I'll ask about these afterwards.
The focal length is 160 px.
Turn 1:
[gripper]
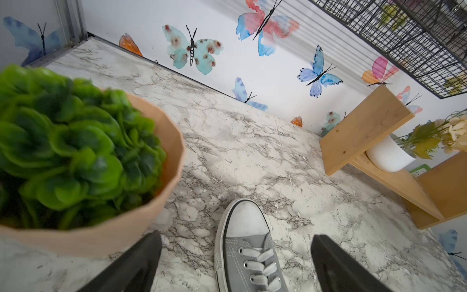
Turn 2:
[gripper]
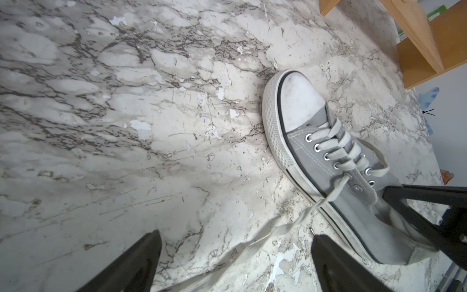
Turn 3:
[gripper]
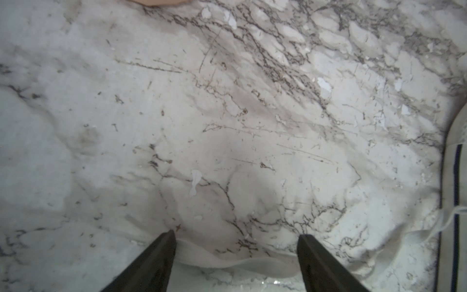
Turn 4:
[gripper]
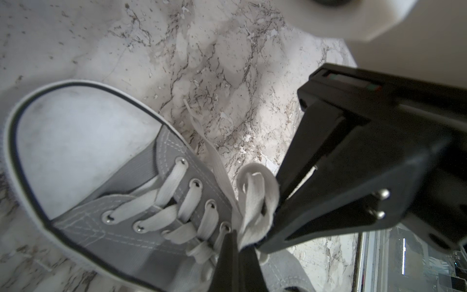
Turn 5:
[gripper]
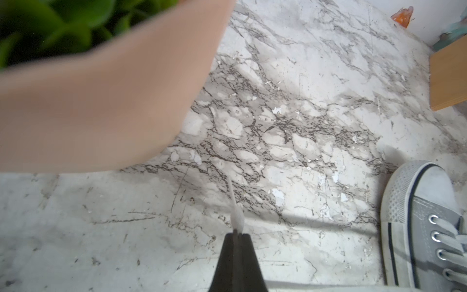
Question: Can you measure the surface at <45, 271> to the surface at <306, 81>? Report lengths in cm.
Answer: 28.5 centimeters.

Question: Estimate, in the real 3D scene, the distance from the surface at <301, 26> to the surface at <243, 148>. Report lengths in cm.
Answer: 20.6 centimeters.

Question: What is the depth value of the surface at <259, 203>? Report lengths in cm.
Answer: 15.6 centimeters.

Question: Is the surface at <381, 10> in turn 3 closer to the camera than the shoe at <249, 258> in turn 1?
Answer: Yes.

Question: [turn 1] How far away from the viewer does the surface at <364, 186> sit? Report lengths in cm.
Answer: 51.2 centimeters.

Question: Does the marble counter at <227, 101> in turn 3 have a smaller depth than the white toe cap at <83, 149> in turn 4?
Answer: No.

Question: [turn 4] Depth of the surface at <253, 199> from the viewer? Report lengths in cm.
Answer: 8.1 centimeters.

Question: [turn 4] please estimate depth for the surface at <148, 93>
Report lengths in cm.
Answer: 14.4 centimeters.

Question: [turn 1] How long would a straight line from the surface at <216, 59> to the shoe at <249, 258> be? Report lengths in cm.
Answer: 44.4 centimeters.

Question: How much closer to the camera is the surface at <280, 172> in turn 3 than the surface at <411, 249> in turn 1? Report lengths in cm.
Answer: 30.2 centimeters.

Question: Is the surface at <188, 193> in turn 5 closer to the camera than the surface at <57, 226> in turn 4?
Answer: No.

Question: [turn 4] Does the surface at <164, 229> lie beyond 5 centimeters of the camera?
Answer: Yes.

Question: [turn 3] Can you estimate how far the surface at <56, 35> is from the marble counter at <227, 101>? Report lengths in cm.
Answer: 10.7 centimeters.

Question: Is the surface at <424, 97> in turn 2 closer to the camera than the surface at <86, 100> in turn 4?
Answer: No.

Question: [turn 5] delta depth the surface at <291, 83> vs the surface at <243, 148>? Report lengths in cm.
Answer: 4.3 centimeters.

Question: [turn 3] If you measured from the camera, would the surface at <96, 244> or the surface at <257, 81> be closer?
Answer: The surface at <96, 244>.

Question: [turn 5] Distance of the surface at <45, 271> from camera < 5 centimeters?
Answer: No.

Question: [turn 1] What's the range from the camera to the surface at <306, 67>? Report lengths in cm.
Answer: 47.4 centimeters.

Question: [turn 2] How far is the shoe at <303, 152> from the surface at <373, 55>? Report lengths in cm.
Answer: 41.0 centimeters.

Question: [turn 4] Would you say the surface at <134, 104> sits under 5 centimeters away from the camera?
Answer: No.

